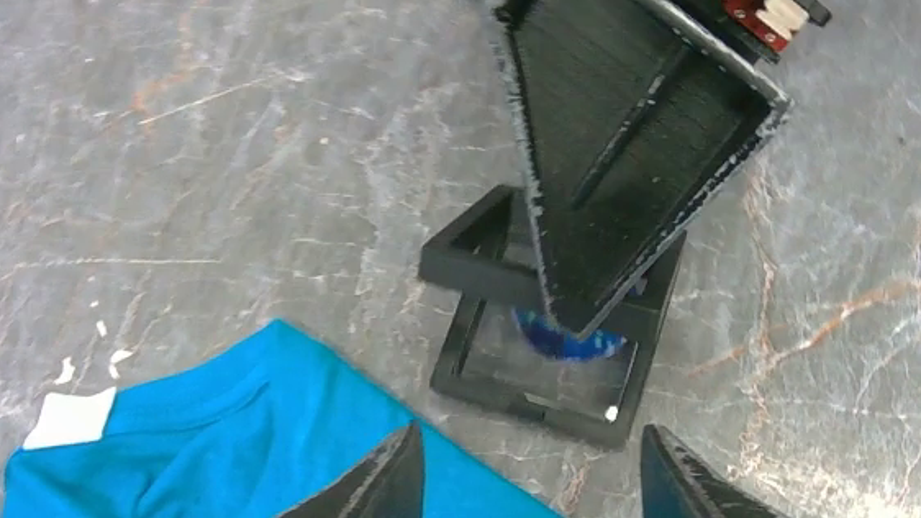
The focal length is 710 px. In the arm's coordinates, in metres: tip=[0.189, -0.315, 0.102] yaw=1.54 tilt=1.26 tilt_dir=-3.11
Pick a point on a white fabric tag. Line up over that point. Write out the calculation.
White fabric tag: pixel (68, 422)
Where the gripper would land: (592, 511)
Offset right in the image ≈ -0.184 m
Offset up in the image ≈ 0.034 m
Image right, in the arm's axes = (cos(yaw), sin(yaw)) = (cos(1.54), sin(1.54)) = (0.031, 1.000)
Image up, in the arm's axes = (-sin(yaw), cos(yaw)) = (-1.000, 0.031)
Move = offset right × image right + offset up × image up = -0.184 × (0.031, 1.000) + 0.034 × (-1.000, 0.031) = (-0.040, -0.183) m
Goal = tip + move = (0.189, -0.315) + (-0.040, -0.183) = (0.149, -0.498) m
Distance to move = √((-0.040)² + (-0.183)²) = 0.187 m
Lined up before moving (within 0.02 m)? 0.187 ≥ 0.02, so no
